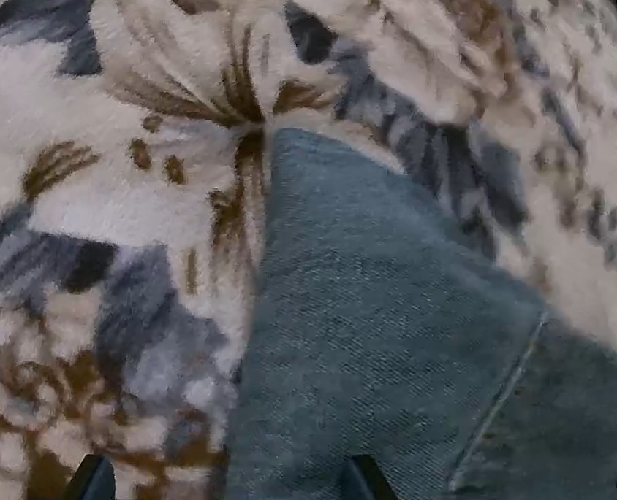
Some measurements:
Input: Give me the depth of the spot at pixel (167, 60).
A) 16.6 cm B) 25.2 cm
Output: A
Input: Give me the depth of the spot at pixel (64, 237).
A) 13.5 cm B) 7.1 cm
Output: A
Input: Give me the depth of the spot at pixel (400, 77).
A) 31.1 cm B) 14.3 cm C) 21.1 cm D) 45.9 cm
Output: C
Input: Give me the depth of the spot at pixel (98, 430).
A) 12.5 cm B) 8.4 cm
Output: A
